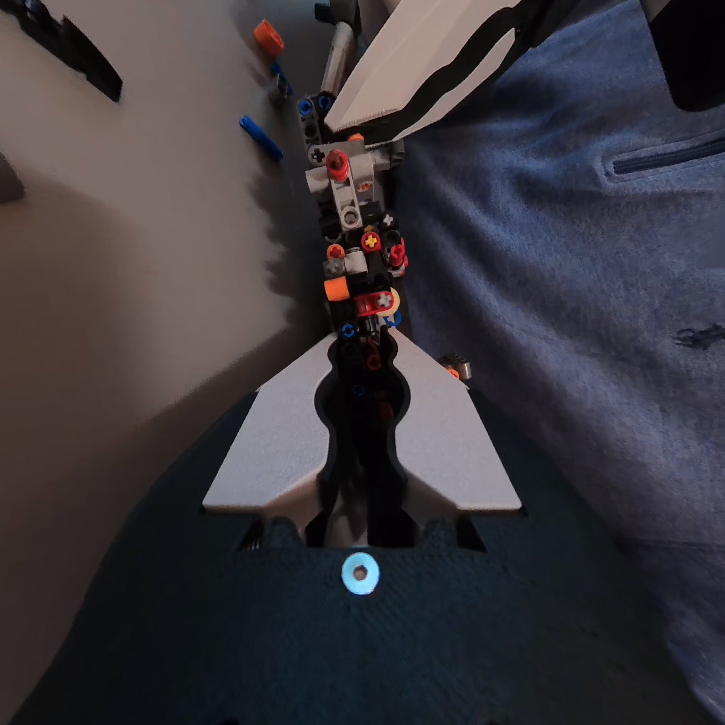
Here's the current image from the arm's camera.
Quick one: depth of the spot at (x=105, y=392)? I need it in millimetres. About 85 mm
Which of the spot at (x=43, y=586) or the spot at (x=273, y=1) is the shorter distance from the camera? The spot at (x=43, y=586)
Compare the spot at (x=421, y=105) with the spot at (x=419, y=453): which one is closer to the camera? The spot at (x=419, y=453)
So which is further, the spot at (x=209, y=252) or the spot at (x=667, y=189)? The spot at (x=667, y=189)
